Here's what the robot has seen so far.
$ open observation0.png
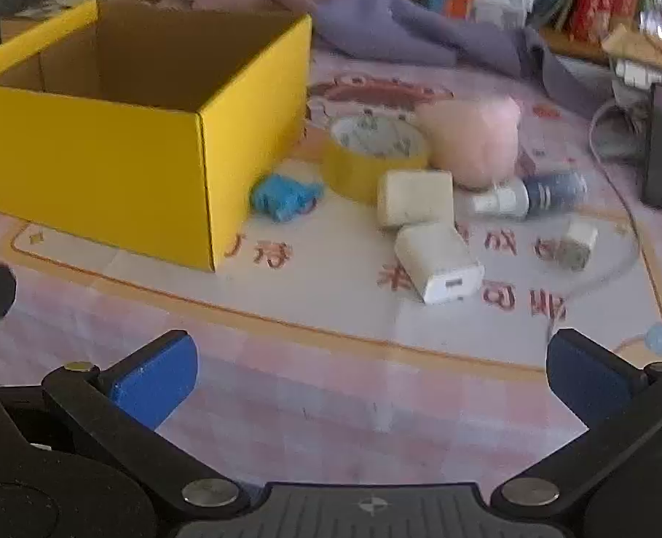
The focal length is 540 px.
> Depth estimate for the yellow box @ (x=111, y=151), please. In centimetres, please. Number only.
31.2
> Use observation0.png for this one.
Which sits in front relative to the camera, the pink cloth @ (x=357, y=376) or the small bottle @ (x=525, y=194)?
pink cloth
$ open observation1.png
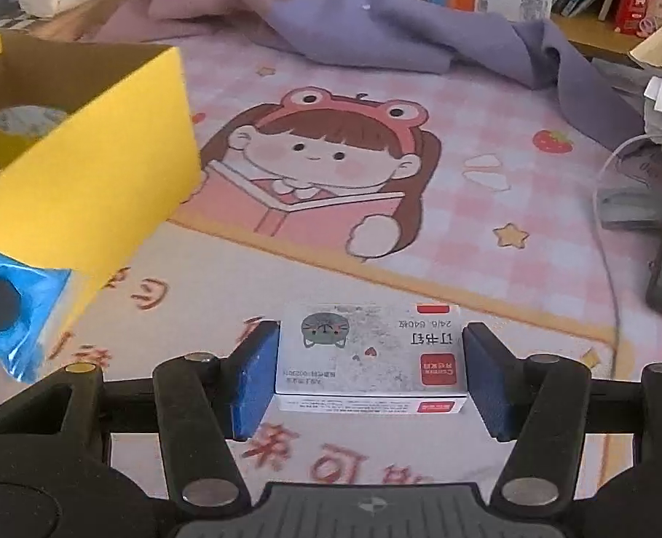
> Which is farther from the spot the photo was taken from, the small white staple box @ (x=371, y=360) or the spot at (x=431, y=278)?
spot at (x=431, y=278)
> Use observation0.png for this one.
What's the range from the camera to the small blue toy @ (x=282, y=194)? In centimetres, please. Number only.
40.0
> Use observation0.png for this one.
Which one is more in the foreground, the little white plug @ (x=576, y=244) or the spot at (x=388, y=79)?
little white plug @ (x=576, y=244)
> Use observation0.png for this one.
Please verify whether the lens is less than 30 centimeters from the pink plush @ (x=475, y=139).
Nope.
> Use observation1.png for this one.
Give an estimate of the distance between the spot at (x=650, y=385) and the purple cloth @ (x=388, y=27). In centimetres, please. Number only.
52.2
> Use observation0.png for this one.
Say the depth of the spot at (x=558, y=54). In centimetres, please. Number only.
69.3
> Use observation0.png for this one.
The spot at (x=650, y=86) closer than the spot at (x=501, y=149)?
Nope.
